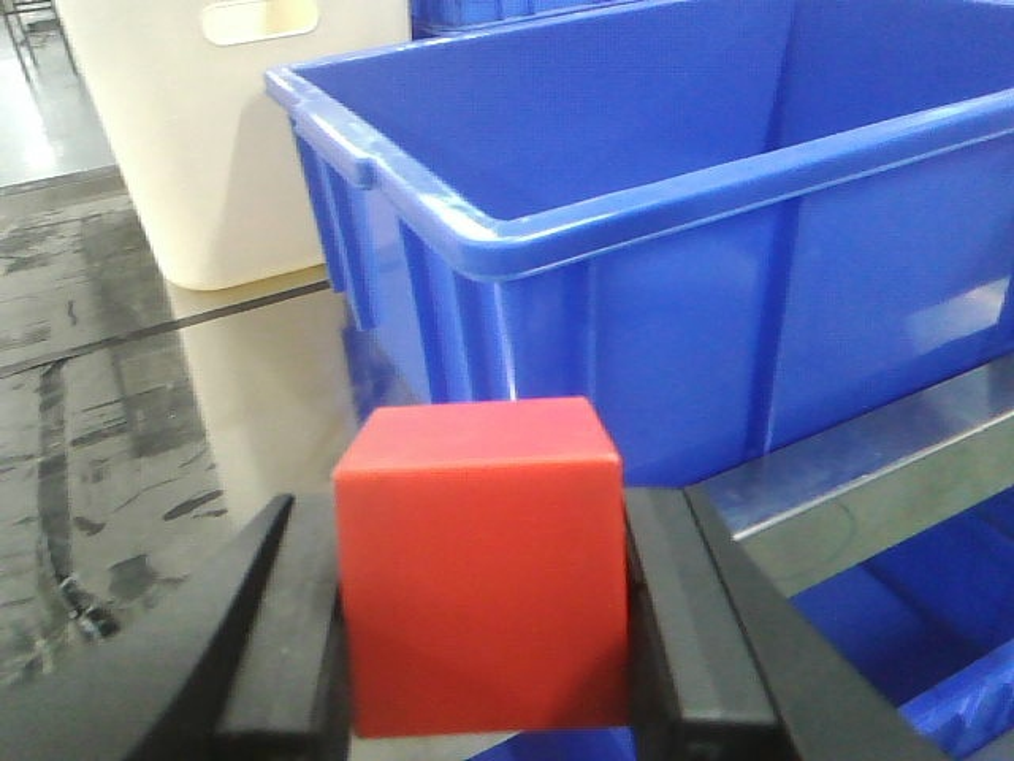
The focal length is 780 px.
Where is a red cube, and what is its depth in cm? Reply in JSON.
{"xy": [484, 558], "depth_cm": 9.2}
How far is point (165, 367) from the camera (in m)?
0.531
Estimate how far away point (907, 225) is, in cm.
35.4
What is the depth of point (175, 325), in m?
0.579
